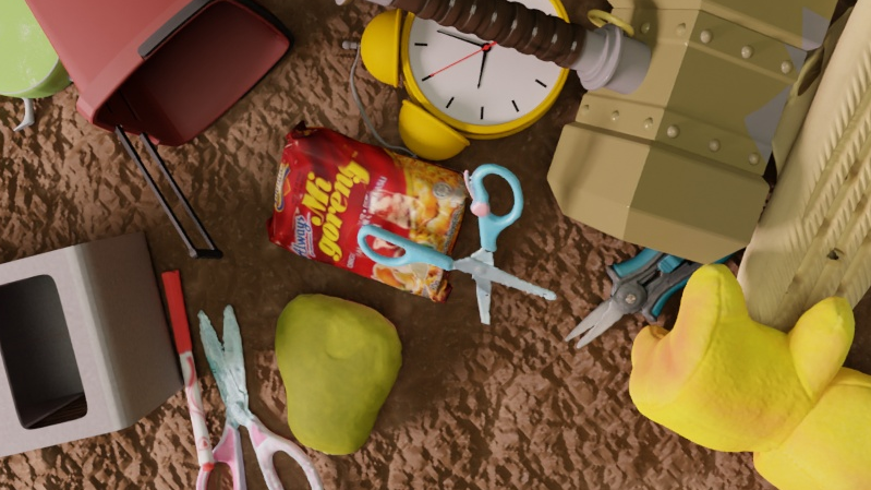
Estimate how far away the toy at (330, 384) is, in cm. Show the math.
Edge pixels: (338, 297), (338, 455)
Real size parallel to the image plane ≈ 10.7 cm
Size in the image = 455 - 297 = 158 px
Focal length ≈ 1000 px
Distance = focal length * real size / size in the image = 1000 * 10.7 / 158 = 67.7 cm
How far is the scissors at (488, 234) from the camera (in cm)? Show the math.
Edge pixels: (358, 247), (520, 186)
Real size parallel to the image plane ≈ 10.8 cm
Size in the image = sqrt((520 - 358)^2 + (247 - 186)^2) = 173 px
Distance = focal length * real size / size in the image = 1000 * 10.8 / 173 = 62.4 cm
